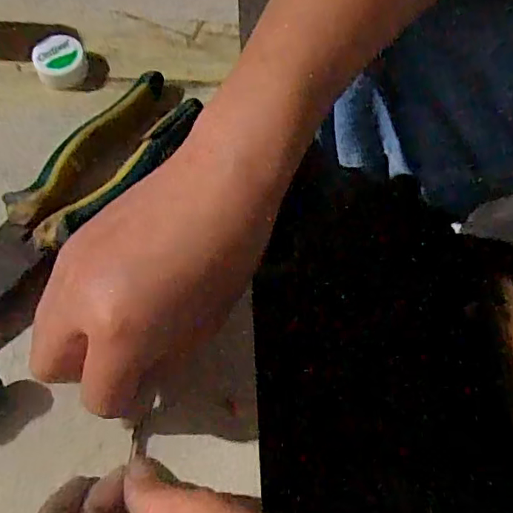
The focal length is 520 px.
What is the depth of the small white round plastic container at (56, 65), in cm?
33.4
